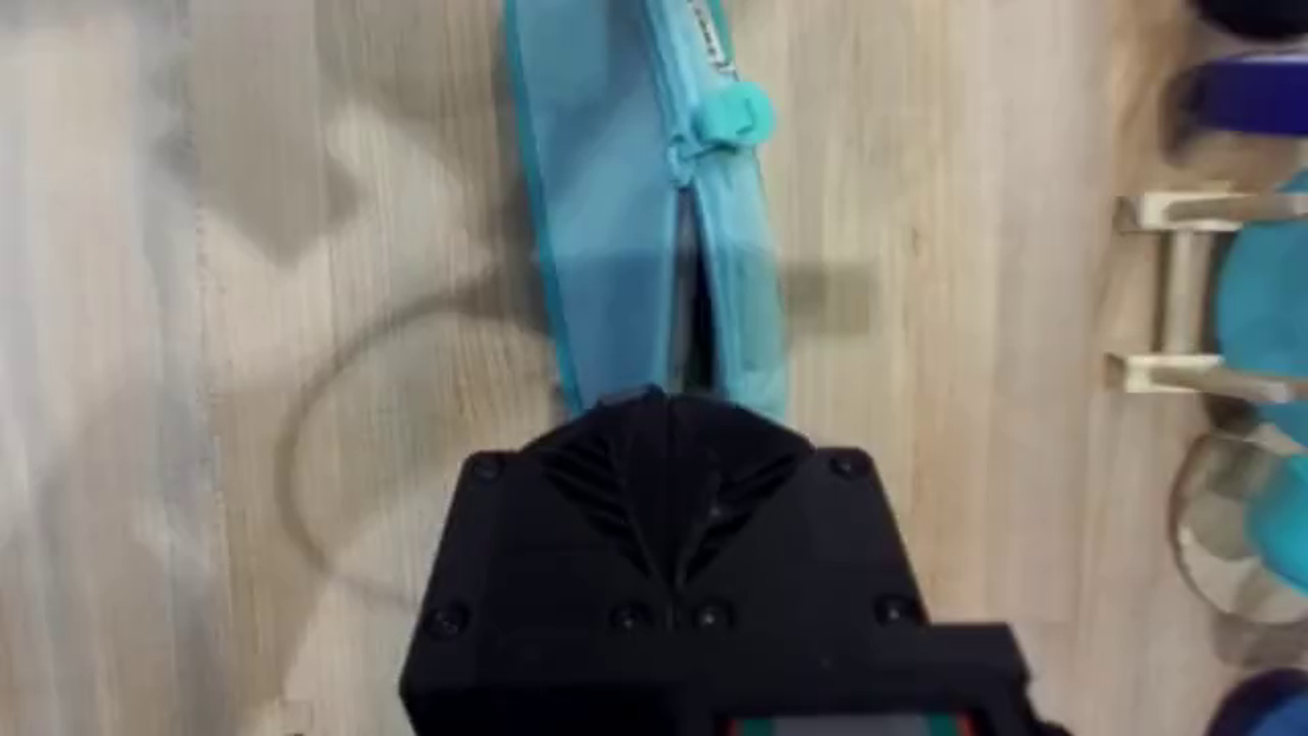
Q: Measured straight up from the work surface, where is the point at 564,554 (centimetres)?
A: Its height is 19.5 cm.
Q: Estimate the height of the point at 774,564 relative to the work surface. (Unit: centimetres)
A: It's 20.4 cm up.
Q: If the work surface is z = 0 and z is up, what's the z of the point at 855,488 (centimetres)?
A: Its height is 19.0 cm.
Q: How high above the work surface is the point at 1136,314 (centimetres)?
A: It's 0.0 cm up.
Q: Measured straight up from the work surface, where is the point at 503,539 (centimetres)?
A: Its height is 19.1 cm.
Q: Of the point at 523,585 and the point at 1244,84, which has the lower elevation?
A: The point at 1244,84 is lower.
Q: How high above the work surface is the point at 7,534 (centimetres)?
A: Its height is 0.0 cm.
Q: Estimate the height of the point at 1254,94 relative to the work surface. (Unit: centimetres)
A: It's 5.4 cm up.
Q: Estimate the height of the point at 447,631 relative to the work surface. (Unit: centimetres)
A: Its height is 20.8 cm.
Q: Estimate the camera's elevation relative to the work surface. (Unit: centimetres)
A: The camera is at 30.6 cm.
